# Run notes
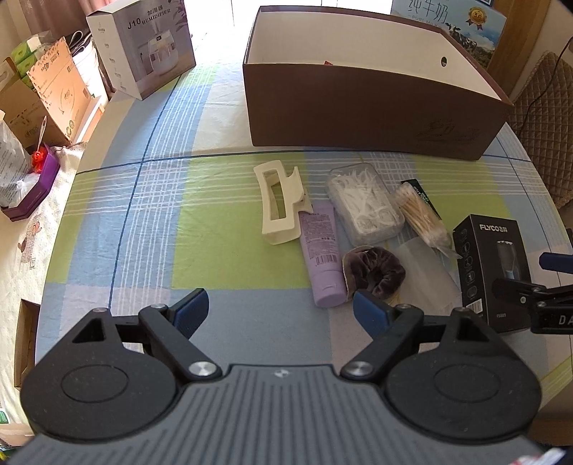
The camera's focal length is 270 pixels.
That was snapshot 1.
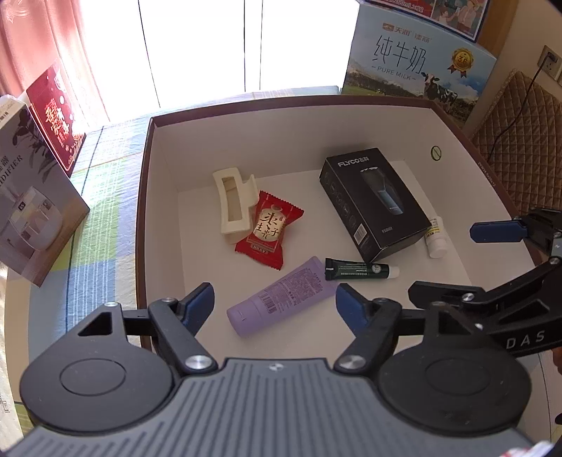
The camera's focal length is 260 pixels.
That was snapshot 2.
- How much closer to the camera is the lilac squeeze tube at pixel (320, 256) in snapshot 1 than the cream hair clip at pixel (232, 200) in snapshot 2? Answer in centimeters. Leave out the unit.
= 4.8
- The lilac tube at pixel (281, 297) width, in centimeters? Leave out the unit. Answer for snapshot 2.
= 3.5
